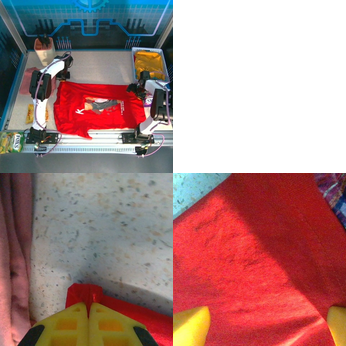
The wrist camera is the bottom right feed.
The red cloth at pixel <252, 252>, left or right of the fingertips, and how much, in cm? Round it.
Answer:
left by 1 cm
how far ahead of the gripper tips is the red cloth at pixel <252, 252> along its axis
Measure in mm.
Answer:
~12 mm
